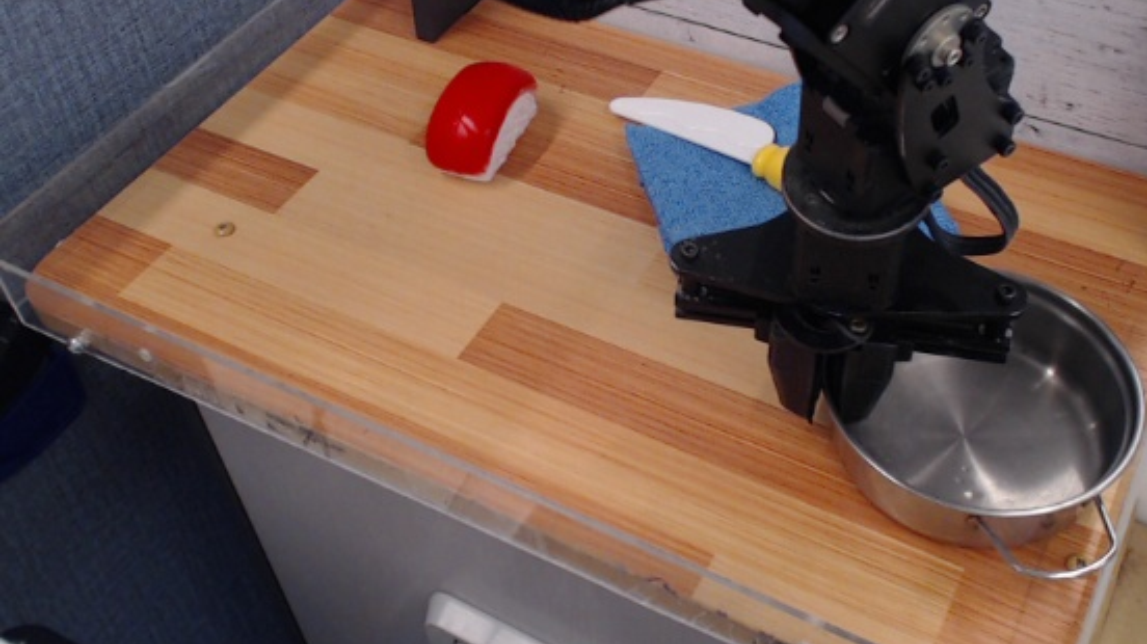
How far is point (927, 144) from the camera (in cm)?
29.2
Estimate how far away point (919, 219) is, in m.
0.324
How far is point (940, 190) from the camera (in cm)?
31.4
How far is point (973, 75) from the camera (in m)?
0.283
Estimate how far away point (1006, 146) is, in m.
0.320
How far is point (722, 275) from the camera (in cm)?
37.0
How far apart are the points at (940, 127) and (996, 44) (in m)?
0.026
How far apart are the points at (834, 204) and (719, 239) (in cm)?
5.8
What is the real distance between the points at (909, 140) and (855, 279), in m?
0.073
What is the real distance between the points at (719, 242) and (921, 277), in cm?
6.0
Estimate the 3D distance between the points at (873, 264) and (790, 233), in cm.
4.0
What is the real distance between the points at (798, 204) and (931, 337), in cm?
7.8
